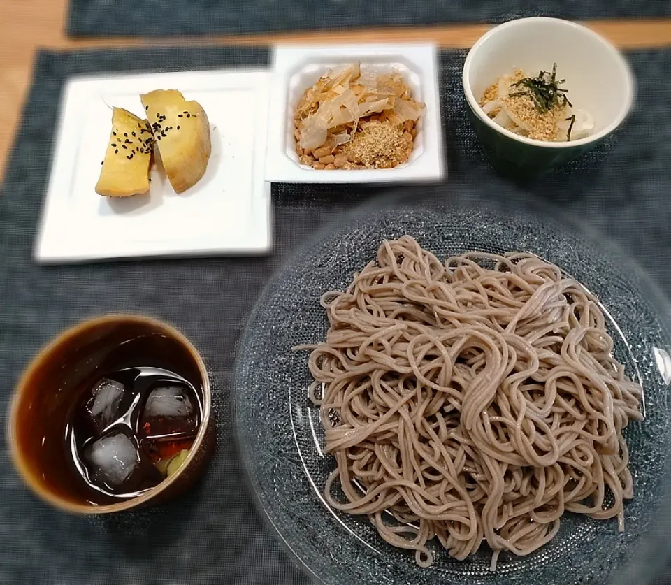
Tell me the width of the buckwheat soba noodle located at x=471, y=400 in the real world. Measure in millimeters.
Answer:
173
Tell me the width of the green and white bowl located at x=534, y=55 in the real world. Measure in millimeters.
Answer:
92
Tell me the width of the brown ceramic bowl located at x=66, y=389 in the real world. Measure in millimeters.
Answer:
89
Tell me the width of the white square plate located at x=162, y=209 in the real world. Measure in millimeters.
Answer:
134
Find the distance between the white square plate located at x=162, y=209 and the buckwheat soba noodle located at x=471, y=400. Measure in millimeters.
Answer:
209
The green and white bowl located at x=534, y=55 is how far from the brown ceramic bowl located at x=66, y=389? Measure in millimeters.
Answer:
314
What depth would a depth sensor at the camera report for the buckwheat soba noodle located at x=471, y=400? Measure in millimeters.
Answer:
406
